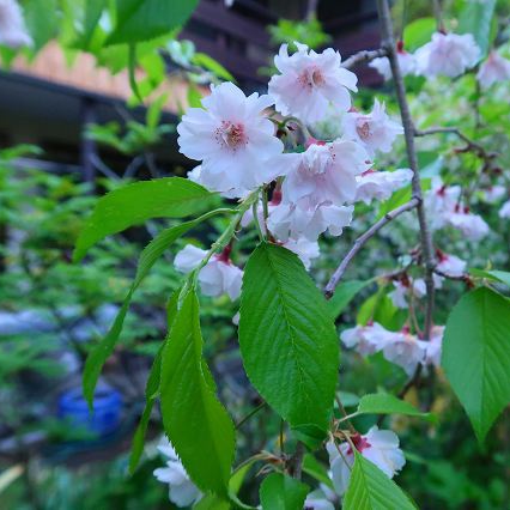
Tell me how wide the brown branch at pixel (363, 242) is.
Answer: 0.004 metres.
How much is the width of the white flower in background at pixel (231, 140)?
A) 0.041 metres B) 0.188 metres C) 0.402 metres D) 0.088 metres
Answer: A
